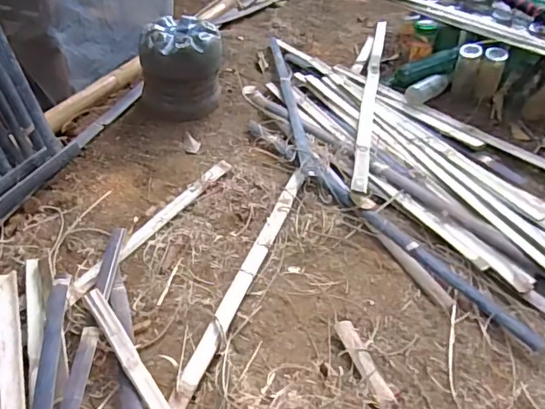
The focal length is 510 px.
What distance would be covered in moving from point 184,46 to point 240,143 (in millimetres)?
312

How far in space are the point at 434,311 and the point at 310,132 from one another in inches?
23.62

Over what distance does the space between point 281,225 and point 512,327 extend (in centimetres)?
48.8

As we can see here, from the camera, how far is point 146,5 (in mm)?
1991

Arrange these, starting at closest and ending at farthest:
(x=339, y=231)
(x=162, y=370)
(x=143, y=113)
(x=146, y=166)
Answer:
(x=162, y=370) → (x=339, y=231) → (x=146, y=166) → (x=143, y=113)

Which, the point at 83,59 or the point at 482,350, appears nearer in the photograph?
the point at 482,350

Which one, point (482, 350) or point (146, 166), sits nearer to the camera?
point (482, 350)

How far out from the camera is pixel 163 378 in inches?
35.28

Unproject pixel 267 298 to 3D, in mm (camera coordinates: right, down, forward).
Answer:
(-14, 187, 1045)

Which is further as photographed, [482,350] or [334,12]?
[334,12]

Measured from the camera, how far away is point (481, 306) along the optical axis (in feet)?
3.484

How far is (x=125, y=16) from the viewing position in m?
1.951

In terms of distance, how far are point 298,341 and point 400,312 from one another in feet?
0.700

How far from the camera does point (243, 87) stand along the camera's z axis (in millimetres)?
1661

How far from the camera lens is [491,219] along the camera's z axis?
1237 millimetres

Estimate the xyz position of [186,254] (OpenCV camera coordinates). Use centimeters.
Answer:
(-19.3, 11.1, 112.8)

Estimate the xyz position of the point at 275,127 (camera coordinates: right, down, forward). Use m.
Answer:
(0.006, -0.226, 1.491)

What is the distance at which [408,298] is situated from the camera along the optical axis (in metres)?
1.075

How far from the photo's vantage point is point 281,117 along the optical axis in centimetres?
151.3

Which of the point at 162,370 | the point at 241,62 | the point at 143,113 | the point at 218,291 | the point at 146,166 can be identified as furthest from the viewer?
the point at 241,62

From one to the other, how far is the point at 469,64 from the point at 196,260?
1.021 metres

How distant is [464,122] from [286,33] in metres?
0.851

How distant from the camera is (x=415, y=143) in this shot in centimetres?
143.6
